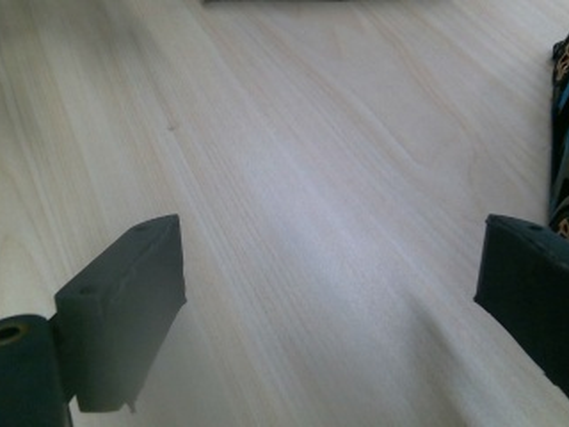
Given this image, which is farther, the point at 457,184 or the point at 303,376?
the point at 457,184

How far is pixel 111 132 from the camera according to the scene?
0.601 feet

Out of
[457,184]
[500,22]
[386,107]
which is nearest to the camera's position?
[457,184]

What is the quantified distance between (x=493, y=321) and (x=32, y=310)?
0.163 meters

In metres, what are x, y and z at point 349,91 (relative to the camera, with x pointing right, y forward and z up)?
(0.031, 0.180, 0.057)

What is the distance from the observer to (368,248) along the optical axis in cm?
14.2

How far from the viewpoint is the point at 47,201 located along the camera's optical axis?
0.550ft

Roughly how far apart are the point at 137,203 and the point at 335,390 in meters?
0.106

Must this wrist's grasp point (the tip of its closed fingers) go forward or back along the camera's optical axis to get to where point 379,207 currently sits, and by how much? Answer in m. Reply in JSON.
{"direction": "forward", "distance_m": 0.038}

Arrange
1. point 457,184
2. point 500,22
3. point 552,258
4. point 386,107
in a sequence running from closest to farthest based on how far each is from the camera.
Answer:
point 552,258, point 457,184, point 386,107, point 500,22

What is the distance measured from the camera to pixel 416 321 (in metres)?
0.128

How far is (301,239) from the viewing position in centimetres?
14.7

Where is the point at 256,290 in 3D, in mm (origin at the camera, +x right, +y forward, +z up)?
(-10, 139, -28)

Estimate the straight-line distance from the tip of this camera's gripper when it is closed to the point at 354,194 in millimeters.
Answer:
47

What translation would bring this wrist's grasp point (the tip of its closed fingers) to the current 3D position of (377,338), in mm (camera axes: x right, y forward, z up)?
(19, 15, -35)

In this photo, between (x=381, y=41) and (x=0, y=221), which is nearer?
(x=0, y=221)

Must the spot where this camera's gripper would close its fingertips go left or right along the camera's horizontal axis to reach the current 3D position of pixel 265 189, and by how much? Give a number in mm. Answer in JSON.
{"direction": "left", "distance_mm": 20}

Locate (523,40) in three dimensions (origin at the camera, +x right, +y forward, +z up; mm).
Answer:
(118, 185, 86)

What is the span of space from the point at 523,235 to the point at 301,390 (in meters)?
0.080

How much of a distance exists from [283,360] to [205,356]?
0.087 feet

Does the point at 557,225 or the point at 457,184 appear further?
the point at 457,184

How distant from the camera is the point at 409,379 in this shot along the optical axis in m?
0.120

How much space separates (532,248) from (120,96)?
0.189m

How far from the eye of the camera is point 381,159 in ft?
0.526

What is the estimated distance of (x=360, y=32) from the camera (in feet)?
0.655

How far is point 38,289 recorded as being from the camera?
0.148m

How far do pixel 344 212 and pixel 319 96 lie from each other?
0.063 meters
